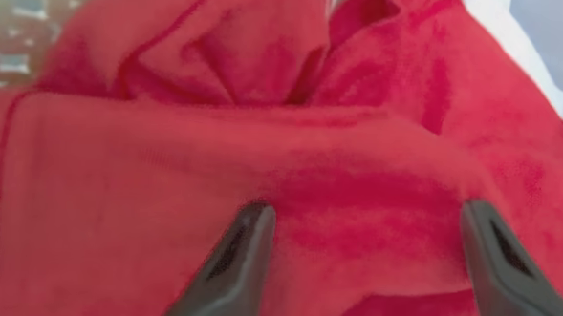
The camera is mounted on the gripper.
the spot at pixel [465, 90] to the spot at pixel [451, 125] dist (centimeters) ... 1.1
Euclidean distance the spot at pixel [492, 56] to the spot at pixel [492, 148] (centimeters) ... 2.7
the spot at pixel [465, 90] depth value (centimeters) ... 12.3
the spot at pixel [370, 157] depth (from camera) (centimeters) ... 10.0
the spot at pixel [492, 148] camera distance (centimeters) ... 12.0
